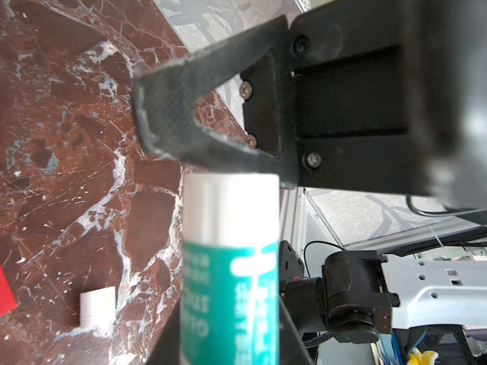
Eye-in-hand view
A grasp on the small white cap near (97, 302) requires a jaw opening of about 2.7 cm.
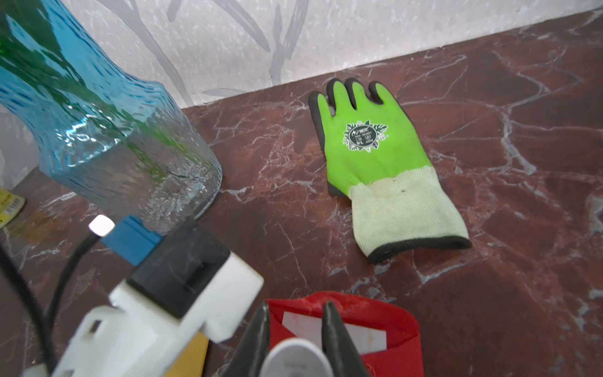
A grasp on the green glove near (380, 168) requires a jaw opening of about 8.6 cm.
